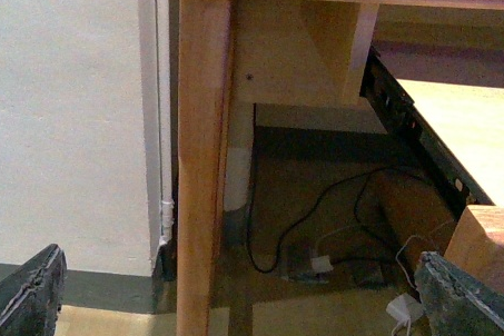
Input: The distance from the gripper fingertips to the table leg at <205, 16> is what?
Output: 0.274 m
